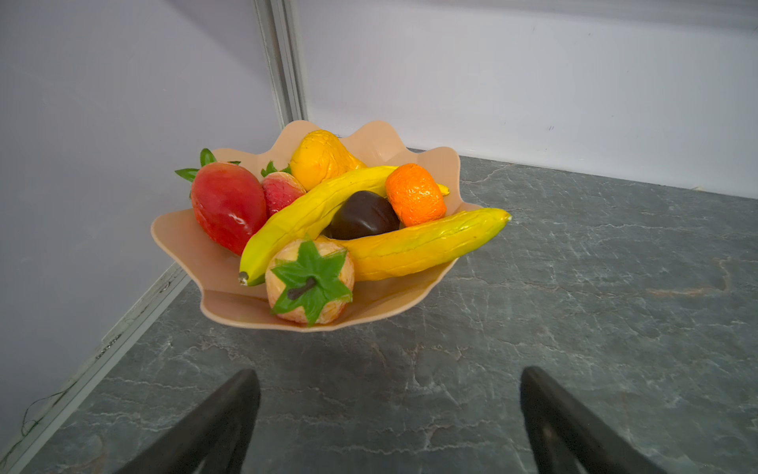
Q: If we want the yellow banana and the pale strawberry @ (309, 283) less likely to touch, which way should the yellow banana be nudged sideways in the picture, right or left?
A: right
Q: To make space for a caption beside the pale strawberry @ (309, 283), away from the yellow banana, should the image be padded on the right or left edge?
A: left
Q: Suppose the fruits were placed in the pale strawberry @ (309, 283)'s spot. Would it appear larger in the camera image than it does now?
A: yes
